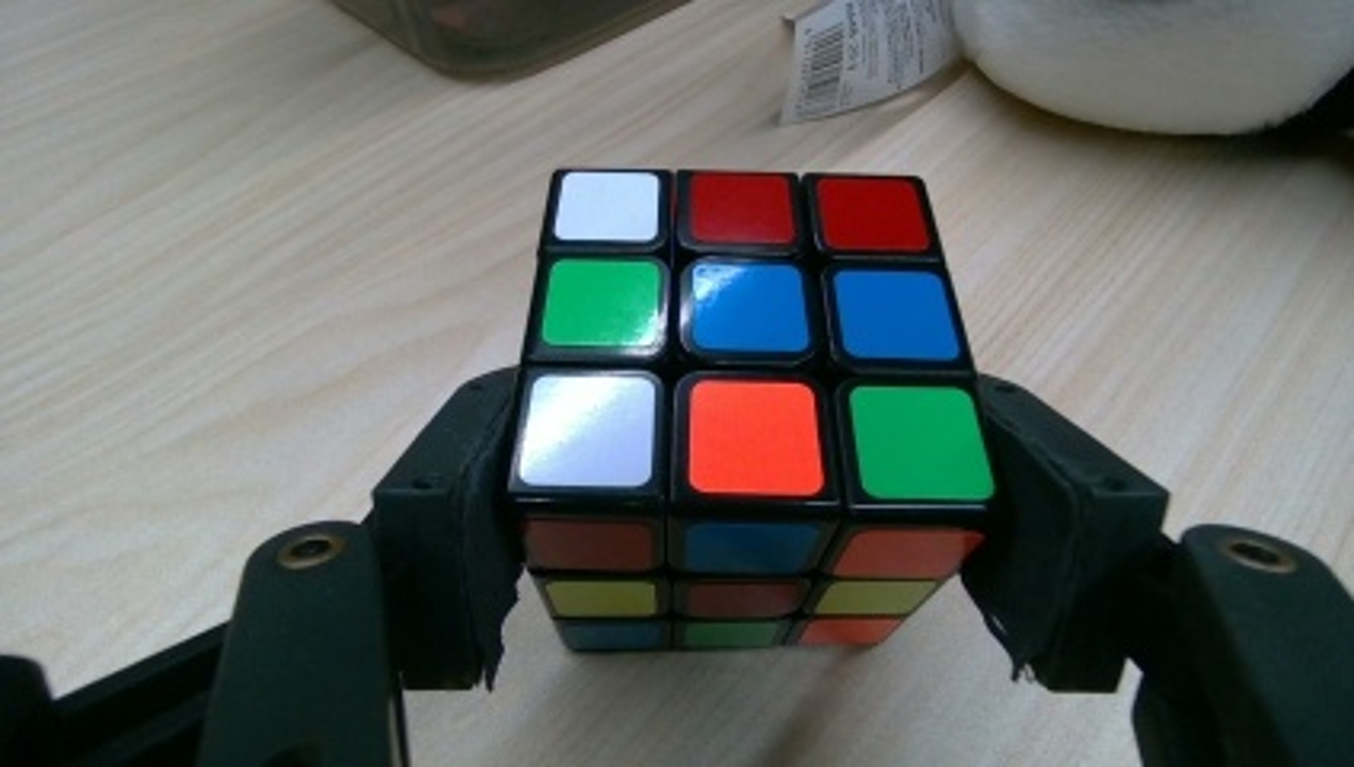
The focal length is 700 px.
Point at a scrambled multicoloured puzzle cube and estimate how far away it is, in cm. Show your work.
Position in the image: (748, 484)
Edges: (518, 410), (978, 410)
Size in pixels = 978 - 518 = 460 px
Physical size ≈ 5.2 cm
Depth = focal length * physical size / size in pixels = 700 * 5.2 / 460 = 7.9 cm
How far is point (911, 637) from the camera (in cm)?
12.1
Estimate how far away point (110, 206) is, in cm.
18.9
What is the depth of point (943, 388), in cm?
8.0
